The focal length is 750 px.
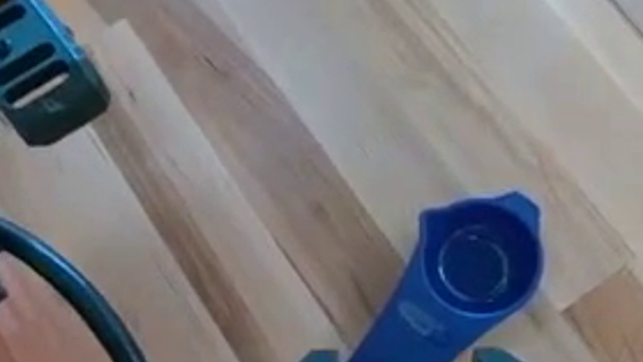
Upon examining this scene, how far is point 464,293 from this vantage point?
1.083 ft

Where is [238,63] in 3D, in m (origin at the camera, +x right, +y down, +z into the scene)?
(-0.042, -0.059, 0.387)

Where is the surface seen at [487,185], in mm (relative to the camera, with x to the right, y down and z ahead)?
(79, 3, 354)

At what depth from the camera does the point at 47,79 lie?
0.823 ft

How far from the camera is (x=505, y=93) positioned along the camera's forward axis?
36.8cm

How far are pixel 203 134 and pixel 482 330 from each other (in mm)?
166

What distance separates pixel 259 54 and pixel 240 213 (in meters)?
0.084

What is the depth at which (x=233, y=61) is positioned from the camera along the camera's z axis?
1.273ft

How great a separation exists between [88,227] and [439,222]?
169mm

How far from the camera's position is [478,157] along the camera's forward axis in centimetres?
35.8

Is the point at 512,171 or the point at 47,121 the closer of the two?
the point at 47,121

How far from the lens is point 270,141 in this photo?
1.218ft

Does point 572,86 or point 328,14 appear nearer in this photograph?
point 572,86

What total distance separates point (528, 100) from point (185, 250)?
0.181 metres

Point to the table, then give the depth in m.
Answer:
[261,134], 0.373 m

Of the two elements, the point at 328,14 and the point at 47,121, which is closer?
the point at 47,121

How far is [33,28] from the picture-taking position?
0.840 feet

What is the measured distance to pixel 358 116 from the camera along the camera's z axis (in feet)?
1.219
